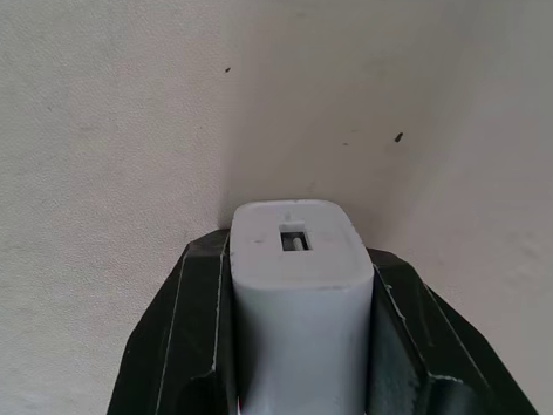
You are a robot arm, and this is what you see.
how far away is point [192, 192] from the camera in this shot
About 9.7 cm.
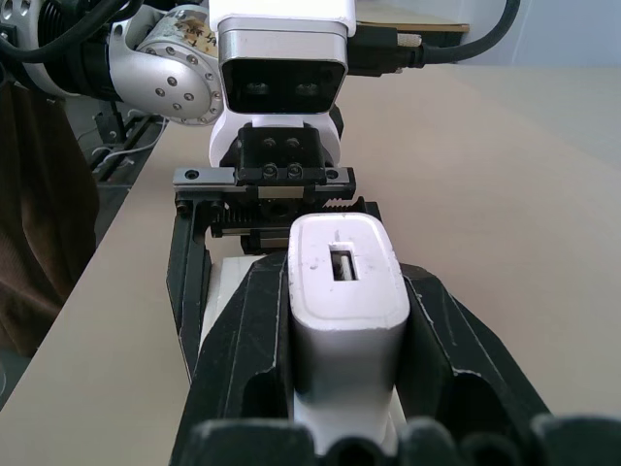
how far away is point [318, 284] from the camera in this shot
About 7.5 cm.
